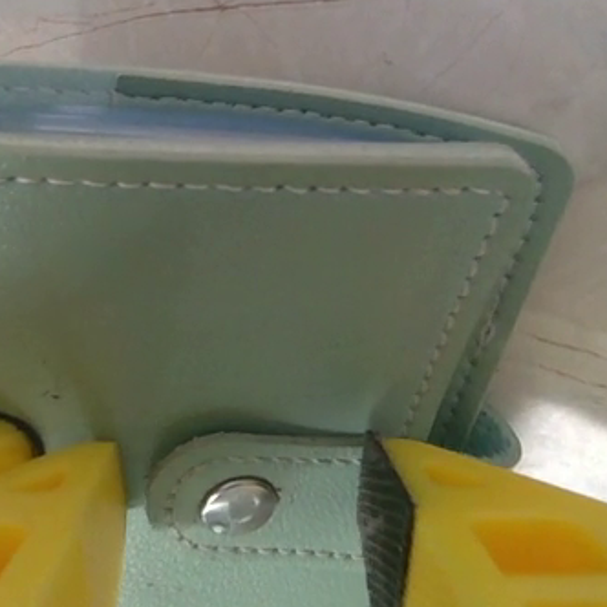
Where does the sage-green folding wallet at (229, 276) sit laterally compared with the fingertips?
Left 0.2cm
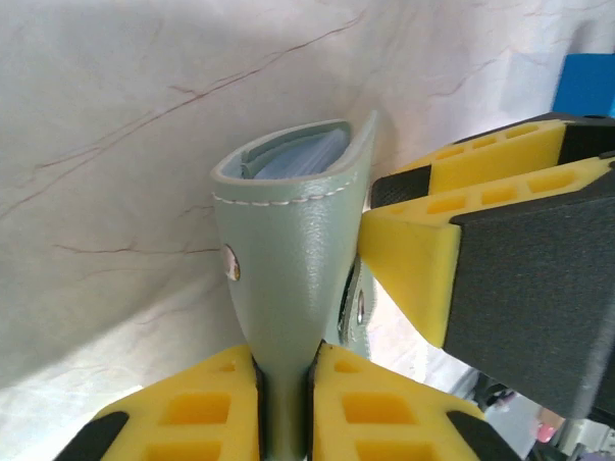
Where does the blue block sit laterally compared with the fingertips?
[a] left 18.4cm
[b] right 18.4cm
[b]
